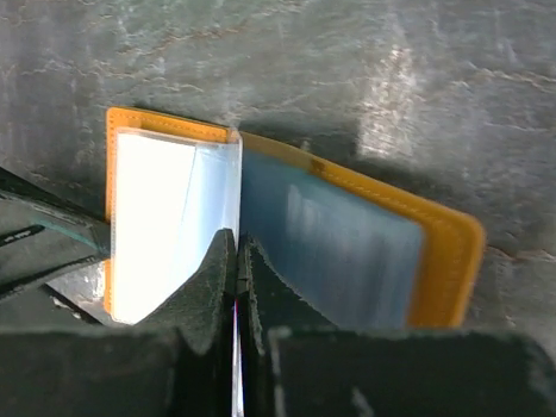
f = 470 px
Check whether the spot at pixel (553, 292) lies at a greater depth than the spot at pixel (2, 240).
No
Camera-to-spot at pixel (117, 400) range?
3.1 cm
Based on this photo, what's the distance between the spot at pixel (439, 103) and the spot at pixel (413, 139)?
1.3 cm
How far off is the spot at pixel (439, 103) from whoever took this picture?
13.8 cm
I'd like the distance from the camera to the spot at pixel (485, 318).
14.5 cm
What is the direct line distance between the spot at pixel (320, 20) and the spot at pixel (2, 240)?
15.6 cm
